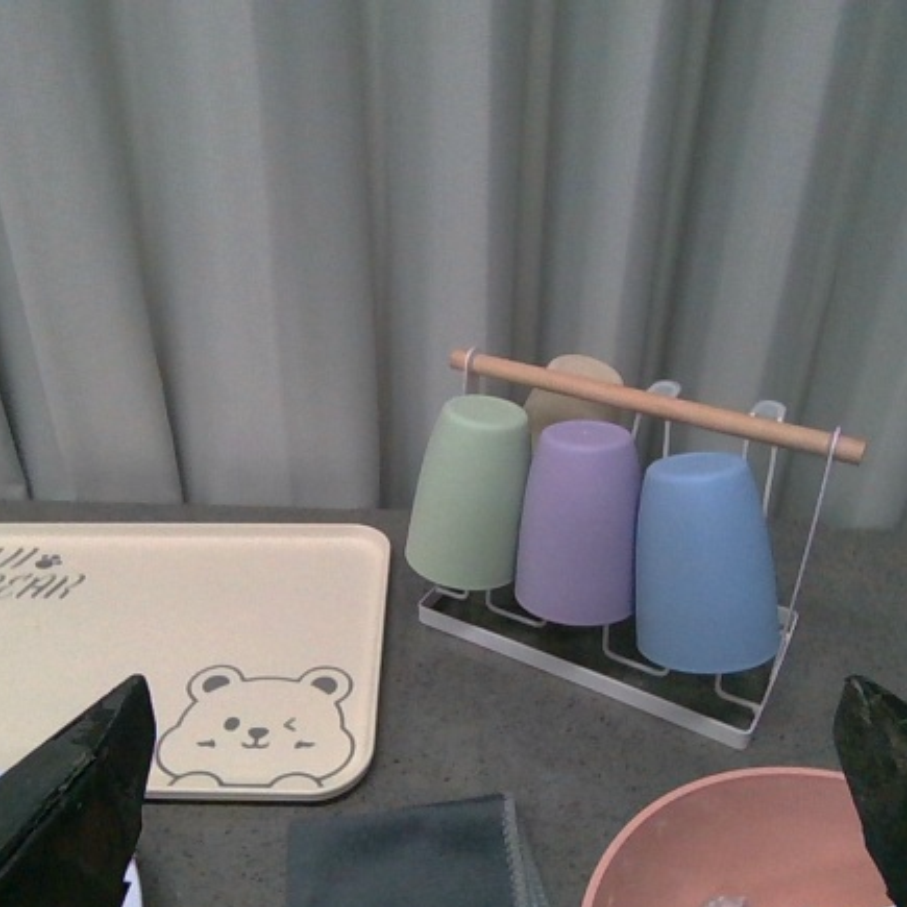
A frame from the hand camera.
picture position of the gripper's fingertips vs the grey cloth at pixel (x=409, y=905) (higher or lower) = higher
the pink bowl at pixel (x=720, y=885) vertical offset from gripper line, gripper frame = down: 24 cm
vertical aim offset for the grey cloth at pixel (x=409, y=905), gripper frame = down: 28 cm
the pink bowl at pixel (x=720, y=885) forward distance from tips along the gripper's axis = 15 cm
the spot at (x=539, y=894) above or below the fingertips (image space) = below
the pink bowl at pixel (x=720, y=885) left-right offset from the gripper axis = right: 12 cm
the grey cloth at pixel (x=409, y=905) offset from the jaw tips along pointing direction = 16 cm
